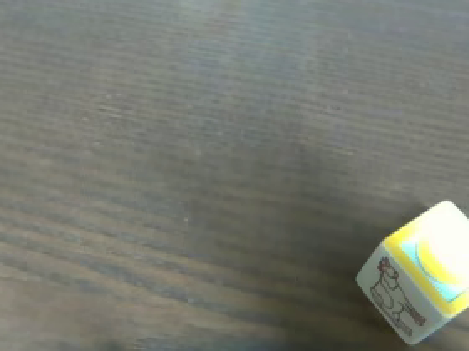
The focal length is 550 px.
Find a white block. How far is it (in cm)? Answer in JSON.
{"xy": [434, 268], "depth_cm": 16.3}
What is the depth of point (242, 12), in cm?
25.6
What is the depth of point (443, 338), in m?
0.186
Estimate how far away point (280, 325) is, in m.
0.187
